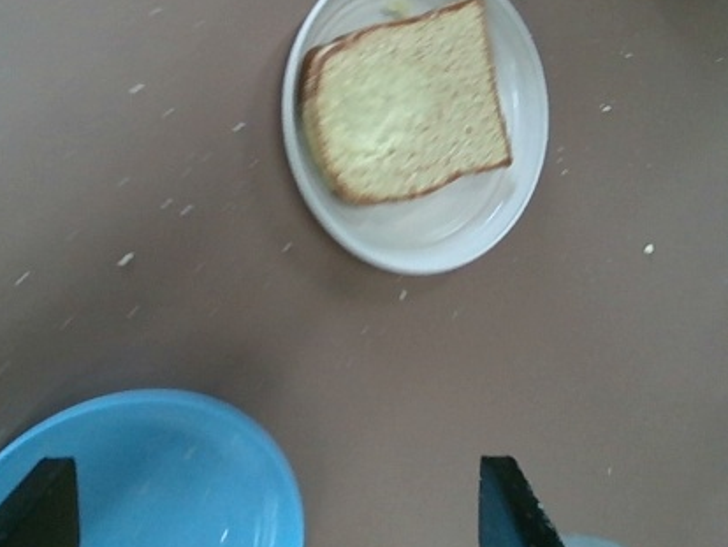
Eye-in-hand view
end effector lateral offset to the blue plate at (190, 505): 6.5 centimetres to the left
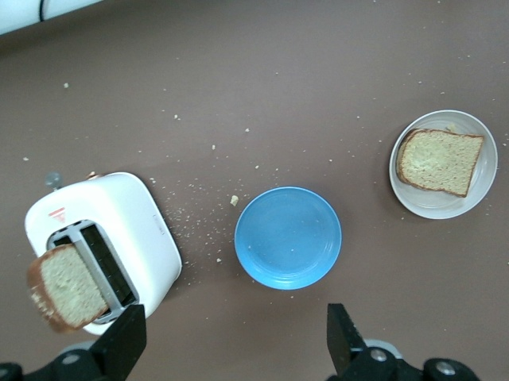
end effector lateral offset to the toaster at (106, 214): 19.4 centimetres to the left
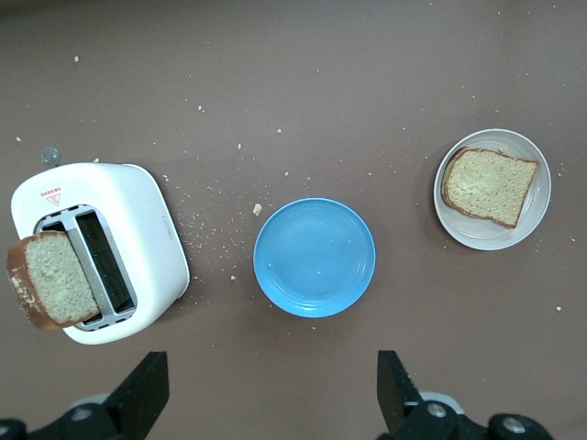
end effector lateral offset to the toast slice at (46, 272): 25.1 centimetres to the left
